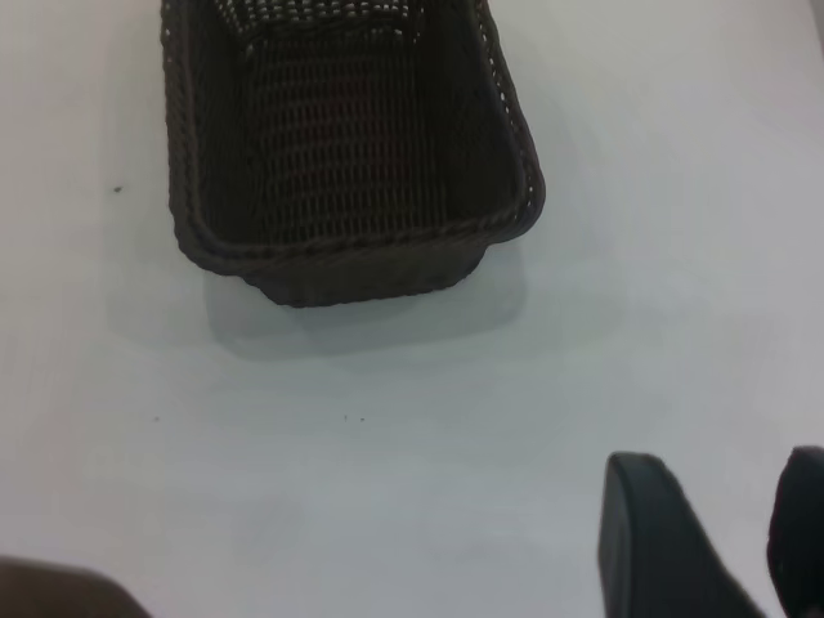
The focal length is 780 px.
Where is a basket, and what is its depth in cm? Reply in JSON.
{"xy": [353, 157], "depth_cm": 54.3}
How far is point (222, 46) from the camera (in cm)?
53.7
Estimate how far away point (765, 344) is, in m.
0.50
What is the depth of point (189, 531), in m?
0.42
